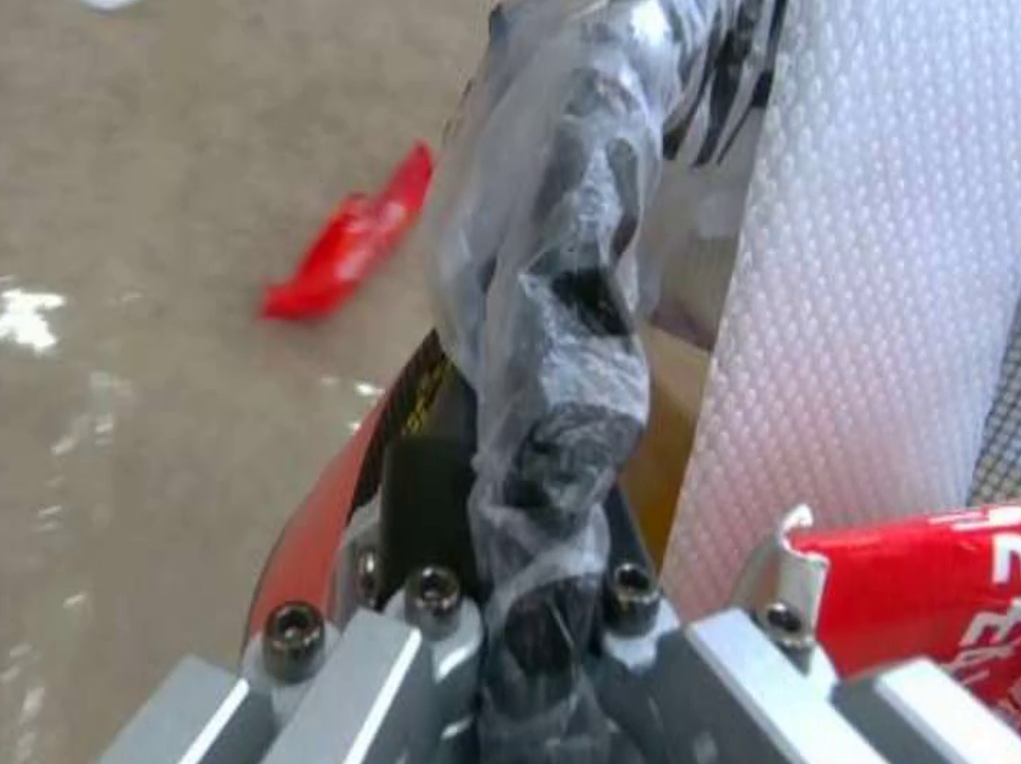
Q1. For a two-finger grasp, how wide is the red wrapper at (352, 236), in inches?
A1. roughly 2.3in

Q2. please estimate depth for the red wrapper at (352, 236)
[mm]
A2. 584mm from the camera.

